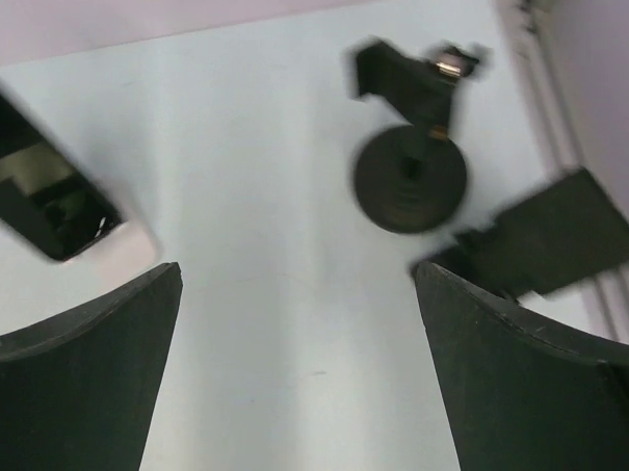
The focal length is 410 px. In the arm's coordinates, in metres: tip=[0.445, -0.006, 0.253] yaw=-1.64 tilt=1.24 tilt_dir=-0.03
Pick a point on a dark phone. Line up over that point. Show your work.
Dark phone: at (16, 174)
Spot straight below the gripper: (332, 330)
Error right in the image ~ -0.226 m
Error up in the image ~ 0.105 m
Image right, in the arm's axes = (cos(yaw), sin(yaw)) = (cos(-1.64), sin(-1.64)) = (-0.069, -0.998)
Image up, in the arm's axes = (-sin(yaw), cos(yaw)) = (0.998, -0.069)
Move = error right * image right + error up * image up = -0.226 * (-0.069, -0.998) + 0.105 * (0.998, -0.069) = (0.120, 0.218) m
New position = tip + move = (0.445, -0.006) + (0.120, 0.218) = (0.565, 0.212) m
Distance to move = sqrt(0.120**2 + 0.218**2) = 0.249 m
Already lined up (within 0.02 m)? 0.249 >= 0.02, so no
